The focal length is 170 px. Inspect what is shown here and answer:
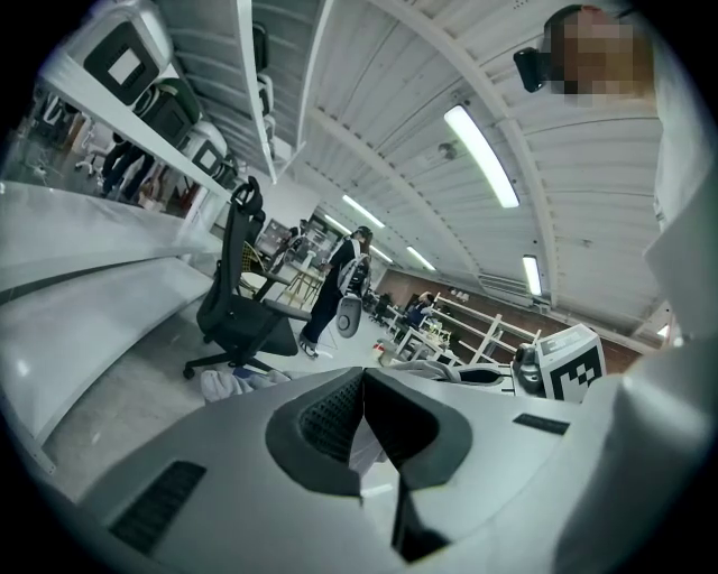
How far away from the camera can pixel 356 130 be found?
6.700ft

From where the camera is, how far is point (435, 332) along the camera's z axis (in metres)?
2.78

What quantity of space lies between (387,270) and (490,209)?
10.109ft

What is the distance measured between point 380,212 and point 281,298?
3.20 metres

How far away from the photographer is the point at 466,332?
12.435ft

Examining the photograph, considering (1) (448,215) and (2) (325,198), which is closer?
(1) (448,215)

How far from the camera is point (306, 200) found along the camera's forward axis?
14.982 ft

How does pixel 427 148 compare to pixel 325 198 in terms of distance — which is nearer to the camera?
pixel 427 148

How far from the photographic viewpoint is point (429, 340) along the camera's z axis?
2.43m

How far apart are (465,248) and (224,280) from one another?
419.2cm

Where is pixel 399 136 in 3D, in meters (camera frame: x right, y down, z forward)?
(0.508, -1.975, 1.791)

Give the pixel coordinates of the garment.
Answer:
(230,381)

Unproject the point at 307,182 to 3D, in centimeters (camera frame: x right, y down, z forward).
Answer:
(-155.6, -299.8, 437.2)

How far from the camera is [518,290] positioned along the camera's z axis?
3.00 m

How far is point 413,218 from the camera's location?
11.750 ft

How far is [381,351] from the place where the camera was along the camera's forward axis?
8.890 ft

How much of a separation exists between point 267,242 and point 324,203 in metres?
2.07

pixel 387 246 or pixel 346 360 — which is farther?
pixel 387 246
